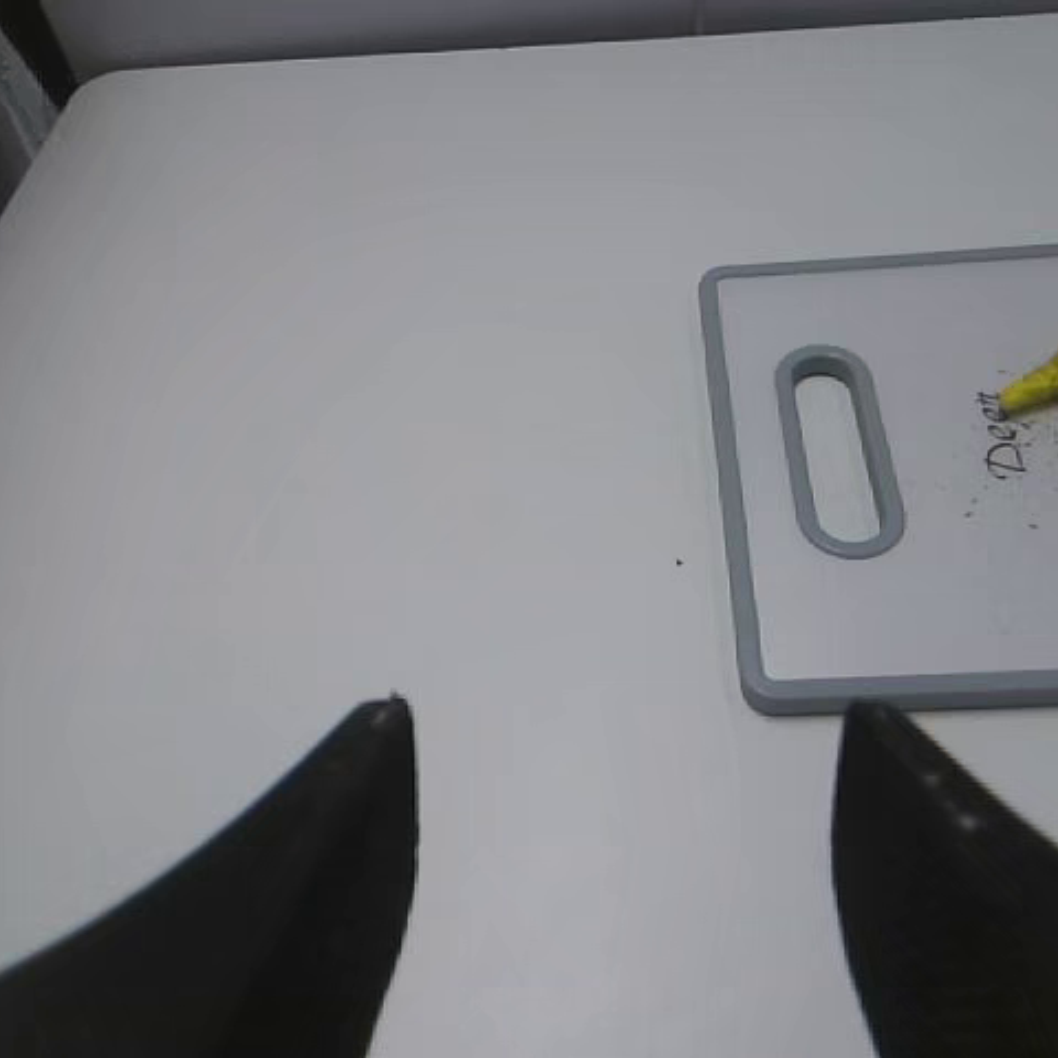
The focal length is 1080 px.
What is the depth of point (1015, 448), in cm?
42.7
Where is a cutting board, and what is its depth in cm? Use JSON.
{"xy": [1003, 574], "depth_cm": 39.1}
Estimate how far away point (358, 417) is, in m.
0.469
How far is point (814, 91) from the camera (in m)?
0.601
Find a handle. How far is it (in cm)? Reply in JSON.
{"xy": [812, 362], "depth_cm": 46.6}
